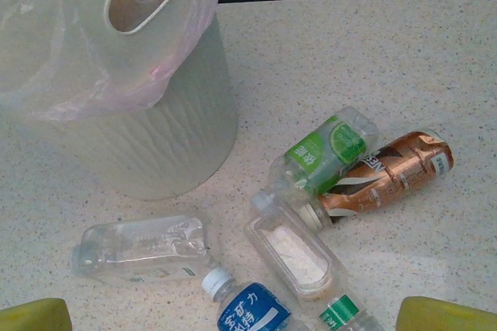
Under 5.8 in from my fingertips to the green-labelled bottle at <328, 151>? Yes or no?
No.

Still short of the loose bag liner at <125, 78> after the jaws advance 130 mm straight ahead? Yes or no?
Yes.

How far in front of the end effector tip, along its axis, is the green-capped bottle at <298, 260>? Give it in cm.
19.0 cm.

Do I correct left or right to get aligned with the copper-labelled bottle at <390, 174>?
Right.

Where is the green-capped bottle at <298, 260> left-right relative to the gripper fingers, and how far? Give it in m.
Right by 0.066 m.

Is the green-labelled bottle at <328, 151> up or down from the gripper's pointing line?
Down.

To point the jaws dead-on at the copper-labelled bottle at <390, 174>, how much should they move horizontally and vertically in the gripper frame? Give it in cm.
Right by 16.4 cm and down by 6.1 cm.

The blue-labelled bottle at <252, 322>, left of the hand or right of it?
Right.

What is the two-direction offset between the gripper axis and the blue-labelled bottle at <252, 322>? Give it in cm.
Right by 2.1 cm and down by 16.7 cm.

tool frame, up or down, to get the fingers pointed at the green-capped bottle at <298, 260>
Down.

